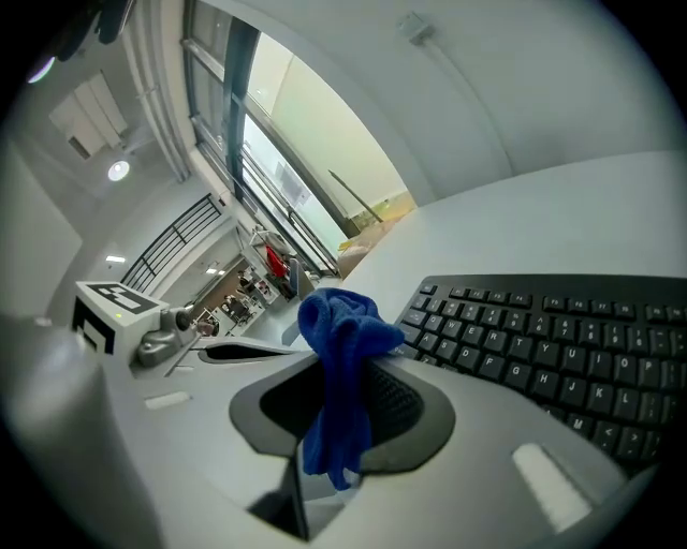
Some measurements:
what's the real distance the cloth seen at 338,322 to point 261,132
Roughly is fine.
Roughly 210 centimeters.
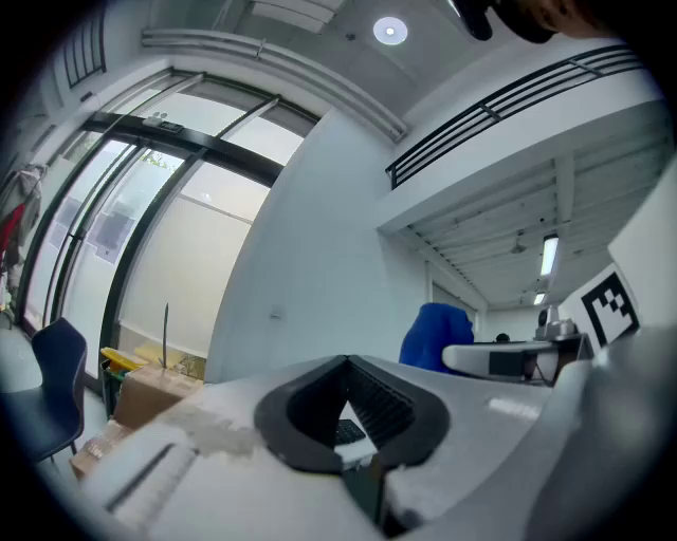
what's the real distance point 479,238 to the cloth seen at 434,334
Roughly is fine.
Roughly 249 centimeters.
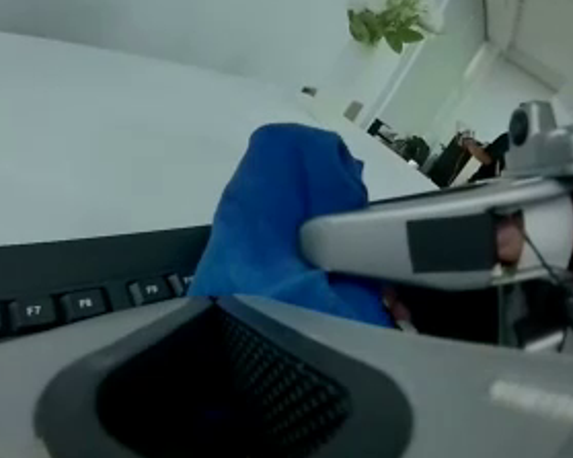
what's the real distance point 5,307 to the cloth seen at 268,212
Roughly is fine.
Roughly 11 centimeters.
